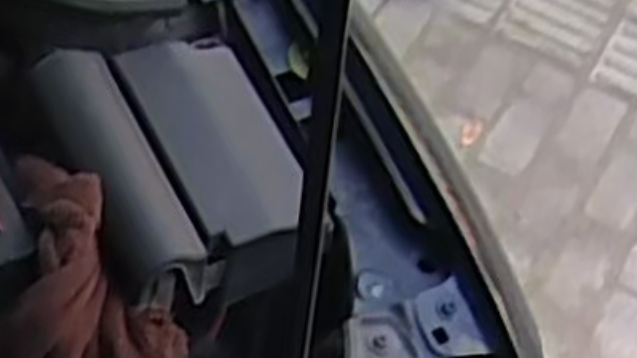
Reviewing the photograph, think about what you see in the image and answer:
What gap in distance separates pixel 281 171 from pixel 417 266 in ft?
0.43

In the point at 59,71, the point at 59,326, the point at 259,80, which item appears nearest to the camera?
the point at 59,326

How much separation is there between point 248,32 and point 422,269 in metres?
0.26

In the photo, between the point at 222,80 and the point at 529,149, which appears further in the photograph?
the point at 529,149

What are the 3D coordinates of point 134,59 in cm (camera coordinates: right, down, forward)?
(-14.3, -9.3, 86.0)

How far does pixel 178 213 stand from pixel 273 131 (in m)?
0.12

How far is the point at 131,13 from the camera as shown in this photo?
902mm

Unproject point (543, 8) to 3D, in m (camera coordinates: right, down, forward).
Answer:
(0.416, -0.316, 2.141)

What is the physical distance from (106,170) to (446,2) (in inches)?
54.25

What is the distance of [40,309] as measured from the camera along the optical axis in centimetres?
73.2

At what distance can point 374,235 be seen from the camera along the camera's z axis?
0.88 metres

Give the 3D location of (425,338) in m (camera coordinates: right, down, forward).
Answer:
(0.078, 0.118, 0.836)

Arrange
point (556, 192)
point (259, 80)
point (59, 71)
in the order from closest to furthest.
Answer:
point (59, 71) → point (259, 80) → point (556, 192)

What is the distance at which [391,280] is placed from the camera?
2.872 feet

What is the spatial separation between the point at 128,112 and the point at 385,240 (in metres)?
0.23

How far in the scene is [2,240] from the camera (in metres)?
0.76

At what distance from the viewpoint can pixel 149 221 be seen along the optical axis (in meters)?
0.80

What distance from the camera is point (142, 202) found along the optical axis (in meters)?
0.80

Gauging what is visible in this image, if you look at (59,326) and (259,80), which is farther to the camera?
(259,80)

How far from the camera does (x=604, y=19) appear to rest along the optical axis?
2.15 metres

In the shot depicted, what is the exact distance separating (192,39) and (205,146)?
123 mm

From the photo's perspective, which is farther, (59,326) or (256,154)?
(256,154)

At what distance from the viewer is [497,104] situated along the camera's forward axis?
2.00m
